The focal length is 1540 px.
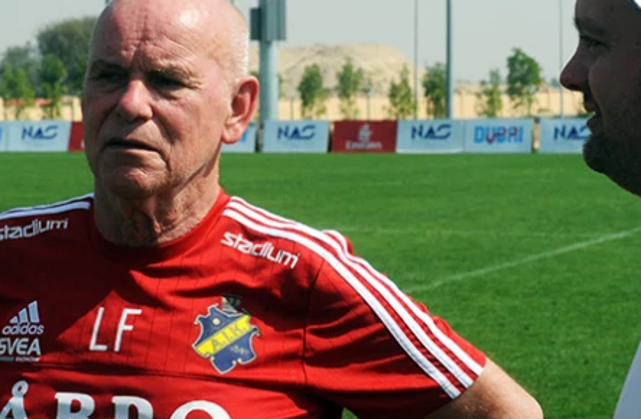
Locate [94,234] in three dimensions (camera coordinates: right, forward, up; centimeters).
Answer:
(-47, 322, -5)

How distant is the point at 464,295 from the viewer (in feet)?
42.2

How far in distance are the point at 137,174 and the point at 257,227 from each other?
281 mm

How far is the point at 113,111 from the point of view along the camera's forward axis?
3138mm

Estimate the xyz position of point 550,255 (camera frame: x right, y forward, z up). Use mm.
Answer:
(2374, 15814, -469)

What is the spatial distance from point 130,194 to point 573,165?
1220 inches

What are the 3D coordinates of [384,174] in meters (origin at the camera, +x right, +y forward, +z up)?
(1.28, 30.63, 0.71)

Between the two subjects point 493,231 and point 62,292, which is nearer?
point 62,292

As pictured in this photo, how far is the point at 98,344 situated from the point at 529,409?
35.5 inches

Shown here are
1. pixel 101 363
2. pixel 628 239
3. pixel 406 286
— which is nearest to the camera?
pixel 101 363

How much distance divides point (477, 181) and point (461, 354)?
25.1m

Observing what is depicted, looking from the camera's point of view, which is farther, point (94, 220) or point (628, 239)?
point (628, 239)

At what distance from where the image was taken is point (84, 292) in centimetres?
316

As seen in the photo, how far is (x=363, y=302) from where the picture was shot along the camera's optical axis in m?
3.11

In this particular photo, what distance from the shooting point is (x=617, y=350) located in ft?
33.4

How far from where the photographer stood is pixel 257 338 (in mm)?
3098

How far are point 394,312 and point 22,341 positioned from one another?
76 cm

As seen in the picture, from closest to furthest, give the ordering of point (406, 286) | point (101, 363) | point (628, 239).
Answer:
point (101, 363)
point (406, 286)
point (628, 239)

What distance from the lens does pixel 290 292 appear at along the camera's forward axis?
10.2 feet

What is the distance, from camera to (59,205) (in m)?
3.33

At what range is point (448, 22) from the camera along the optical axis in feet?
186

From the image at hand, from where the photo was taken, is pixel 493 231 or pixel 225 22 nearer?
pixel 225 22

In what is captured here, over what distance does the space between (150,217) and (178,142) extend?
164 mm
